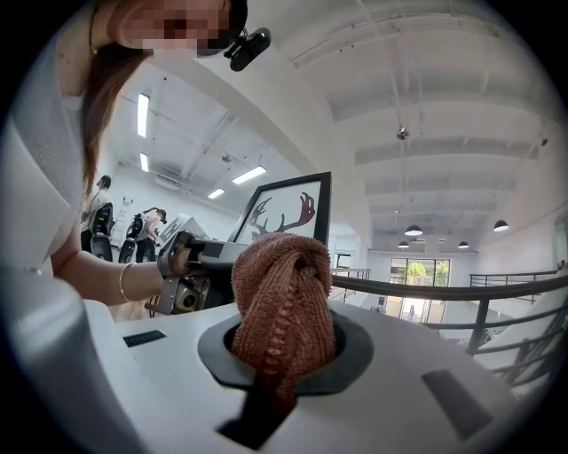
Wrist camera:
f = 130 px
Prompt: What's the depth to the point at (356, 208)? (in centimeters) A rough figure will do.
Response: 349 centimeters

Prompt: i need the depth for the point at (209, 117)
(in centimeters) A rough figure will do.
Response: 214 centimeters

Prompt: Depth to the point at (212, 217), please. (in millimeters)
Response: 6142 millimeters

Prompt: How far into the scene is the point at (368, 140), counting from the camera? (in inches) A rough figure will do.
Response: 100 inches

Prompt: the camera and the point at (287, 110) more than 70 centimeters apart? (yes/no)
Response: yes

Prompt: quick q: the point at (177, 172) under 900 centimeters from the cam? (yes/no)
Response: yes

